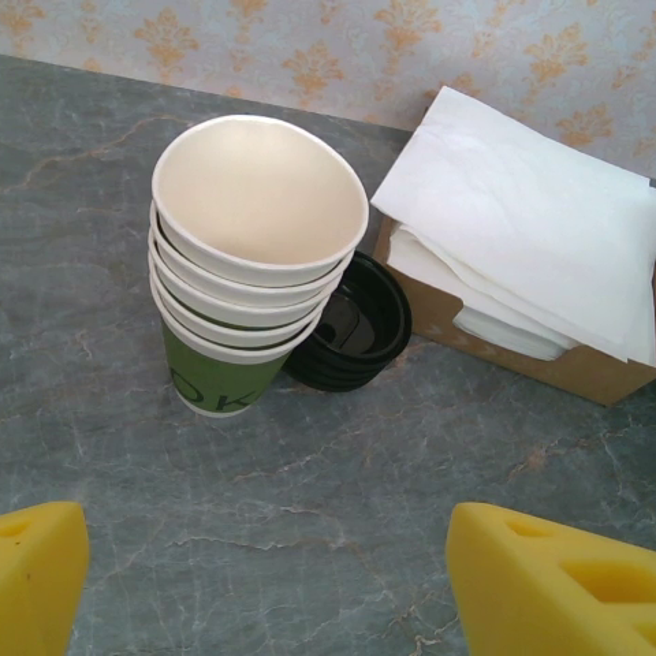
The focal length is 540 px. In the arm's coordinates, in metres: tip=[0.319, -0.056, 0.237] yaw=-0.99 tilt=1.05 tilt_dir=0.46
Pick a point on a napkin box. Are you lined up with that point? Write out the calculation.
Napkin box: at (540, 260)
Where the gripper would land, going straight down: (179, 631)
Offset right in the picture ~ 0.238 m
Offset up in the picture ~ 0.237 m
Picture right, in the arm's axes = (cos(yaw), sin(yaw)) = (cos(-0.99), sin(-0.99)) = (0.549, -0.836)
Picture up, in the arm's axes = (-sin(yaw), cos(yaw)) = (0.836, 0.549)
Move = offset right * picture right + offset up * picture up = 0.238 * (0.549, -0.836) + 0.237 * (0.836, 0.549) = (0.329, -0.069) m
New position = tip + move = (0.319, -0.056) + (0.329, -0.069) = (0.648, -0.125) m
Distance to move = sqrt(0.329**2 + (-0.069)**2) = 0.336 m
Lined up (within 0.02 m)? 0.336 >= 0.02, so no
